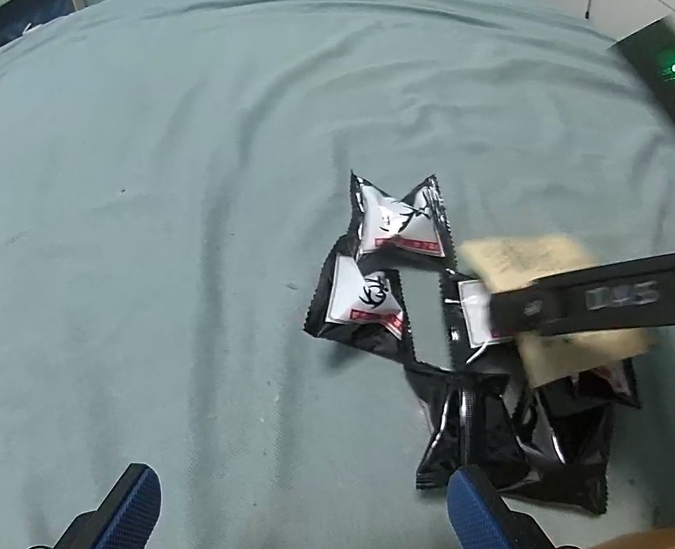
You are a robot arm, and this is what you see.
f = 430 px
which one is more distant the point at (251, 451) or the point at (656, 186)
point at (656, 186)

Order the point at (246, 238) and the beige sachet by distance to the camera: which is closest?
beige sachet

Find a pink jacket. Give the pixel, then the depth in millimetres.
not in frame

